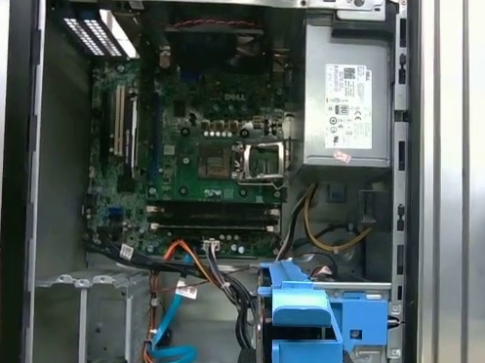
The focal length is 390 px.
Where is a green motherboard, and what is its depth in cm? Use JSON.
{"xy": [186, 148], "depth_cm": 48.8}
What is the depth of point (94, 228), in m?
0.478
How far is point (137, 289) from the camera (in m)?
0.382
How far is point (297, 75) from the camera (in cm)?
41.9
